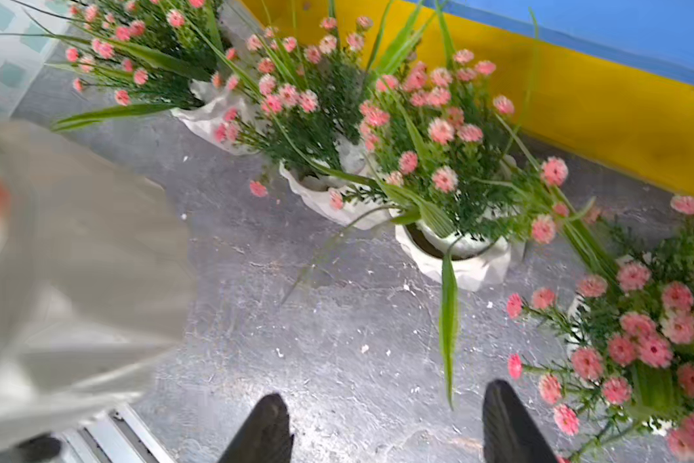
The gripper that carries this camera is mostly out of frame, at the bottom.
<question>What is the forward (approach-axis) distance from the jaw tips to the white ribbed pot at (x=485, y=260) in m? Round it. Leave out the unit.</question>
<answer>0.15</answer>
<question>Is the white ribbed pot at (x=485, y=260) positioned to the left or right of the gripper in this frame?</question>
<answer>right</answer>
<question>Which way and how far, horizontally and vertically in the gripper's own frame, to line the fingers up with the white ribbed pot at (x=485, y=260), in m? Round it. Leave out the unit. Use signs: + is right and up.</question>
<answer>[0.06, -0.07]</answer>
